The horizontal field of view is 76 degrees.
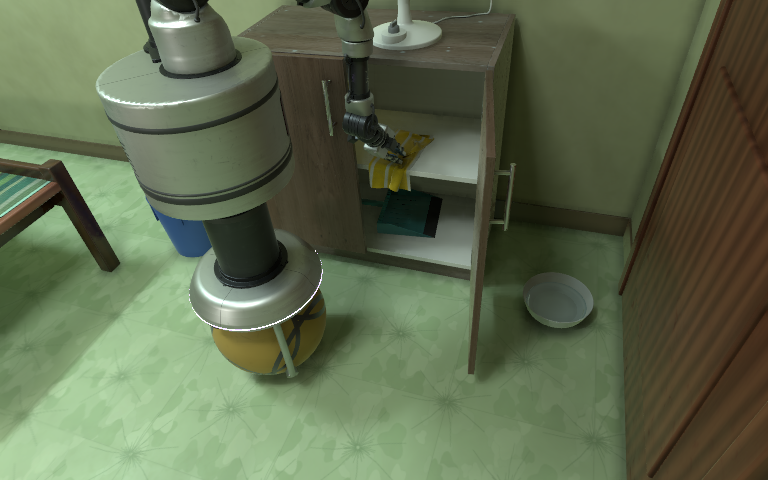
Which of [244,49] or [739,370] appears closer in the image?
[739,370]

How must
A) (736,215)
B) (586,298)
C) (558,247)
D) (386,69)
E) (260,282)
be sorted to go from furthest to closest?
(558,247) → (386,69) → (586,298) → (260,282) → (736,215)

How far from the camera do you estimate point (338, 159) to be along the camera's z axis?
1.55 metres

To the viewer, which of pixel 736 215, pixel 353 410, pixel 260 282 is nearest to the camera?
pixel 736 215

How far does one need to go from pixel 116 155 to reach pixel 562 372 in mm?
2344

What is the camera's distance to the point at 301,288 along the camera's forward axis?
128.9 cm

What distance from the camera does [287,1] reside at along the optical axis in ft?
5.67

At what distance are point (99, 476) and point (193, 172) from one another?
944 millimetres

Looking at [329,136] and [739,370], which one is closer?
[739,370]

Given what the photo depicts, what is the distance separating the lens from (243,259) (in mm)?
1227

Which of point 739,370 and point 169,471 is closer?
point 739,370

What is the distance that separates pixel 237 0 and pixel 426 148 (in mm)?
888

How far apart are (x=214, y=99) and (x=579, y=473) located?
1221mm

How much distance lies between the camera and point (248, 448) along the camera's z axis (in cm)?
136.4

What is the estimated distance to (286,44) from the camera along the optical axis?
1436mm

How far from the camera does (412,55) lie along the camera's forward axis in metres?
1.31

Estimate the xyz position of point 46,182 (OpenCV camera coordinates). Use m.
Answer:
(-1.126, -0.192, 1.653)

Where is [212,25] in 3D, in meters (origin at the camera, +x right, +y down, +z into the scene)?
(-0.314, -0.392, 0.906)

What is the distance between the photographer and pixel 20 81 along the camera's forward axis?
243.2 centimetres

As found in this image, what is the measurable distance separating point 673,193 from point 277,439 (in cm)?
122.2

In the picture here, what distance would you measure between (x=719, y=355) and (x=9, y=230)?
1.95 meters

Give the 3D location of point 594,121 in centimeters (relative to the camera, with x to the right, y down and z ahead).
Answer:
(70.5, -39.7, 165.9)

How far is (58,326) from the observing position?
1743mm
